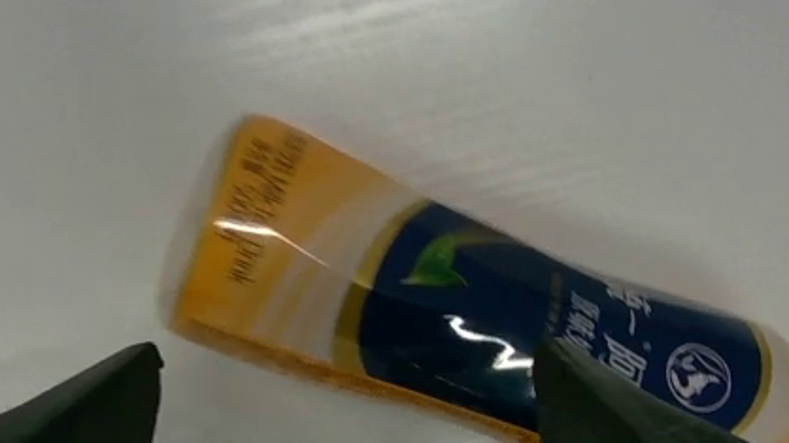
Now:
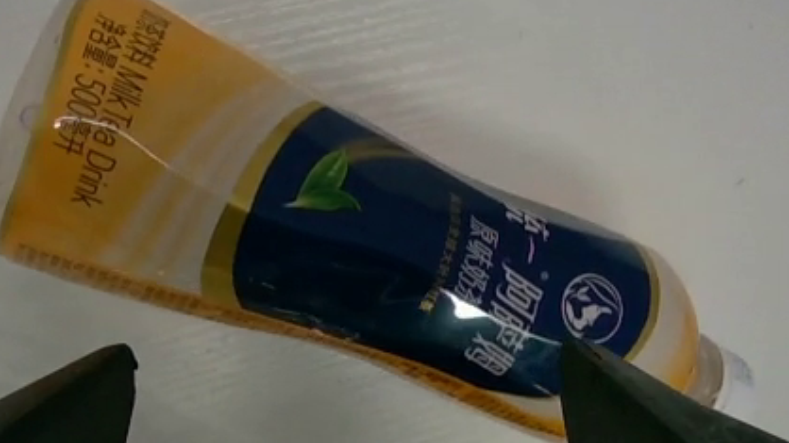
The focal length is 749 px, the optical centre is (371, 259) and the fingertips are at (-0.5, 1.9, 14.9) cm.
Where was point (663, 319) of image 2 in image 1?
[777, 390]
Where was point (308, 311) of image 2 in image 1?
[425, 378]
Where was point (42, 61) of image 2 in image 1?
[210, 174]
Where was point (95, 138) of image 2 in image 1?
[247, 230]
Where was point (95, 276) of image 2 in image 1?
[245, 346]
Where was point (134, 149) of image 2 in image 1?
[277, 238]
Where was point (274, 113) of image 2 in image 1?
[390, 208]
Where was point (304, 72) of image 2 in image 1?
[426, 183]
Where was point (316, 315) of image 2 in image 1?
[432, 382]
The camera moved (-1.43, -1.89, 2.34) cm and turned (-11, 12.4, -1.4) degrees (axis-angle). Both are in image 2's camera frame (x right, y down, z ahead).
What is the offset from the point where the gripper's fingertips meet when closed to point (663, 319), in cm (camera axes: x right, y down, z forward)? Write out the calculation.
Match in image 1: (777, 390)
Lens distortion: small
Without the rotation = (777, 390) rotated by (11, -12.4, 1.4) degrees = (581, 247)
Parallax in x = 581 - 663 = -82 px
Pixels from centre = 581 - 371 = 210 px
Depth = (focal length * move right - pixels from centre * move ahead) / parallax = (749 * (-1.43) - 210 * 2.34) / (-82) = (-1071.07 - 491.4) / (-82) = -1562.47 / (-82) = 19.1 cm
Right of the camera = (x - centre x) * depth / focal length = (663 - 371) * 19.1 / 749 = 7.4 cm
Down from the camera = (y - centre y) * depth / focal length = (319 - 259) * 19.1 / 749 = 1.5 cm
From the fingertips = (right, down, depth) - fingertips = (7.4, 1.5, 19.1) - (-0.5, 1.9, 14.9) = (7.9, -0.4, 4.2) cm
Between the fingers? no
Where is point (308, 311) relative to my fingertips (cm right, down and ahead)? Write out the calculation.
Match in image 1: (425, 378)
Lens distortion: small
Without the rotation = (425, 378) rotated by (11, -12.4, 1.4) degrees = (261, 232)
Parallax in y = 232 - 311 = -79 px
Pixels from centre = 232 - 259 = -27 px
Depth = (focal length * move down - pixels from centre * move ahead) / parallax = (749 * (-1.89) - (-27) * 2.34) / (-79) = (-1415.61 - (-63.18)) / (-79) = -1352.43 / (-79) = 17.1 cm
Right of the camera = (x - centre x) * depth / focal length = (308 - 371) * 17.1 / 749 = -1.4 cm
Down from the camera = (y - centre y) * depth / focal length = (311 - 259) * 17.1 / 749 = 1.2 cm
From the fingertips = (right, down, depth) - fingertips = (-1.4, 1.2, 17.1) - (-0.5, 1.9, 14.9) = (-0.9, -0.7, 2.2) cm
Between the fingers? no
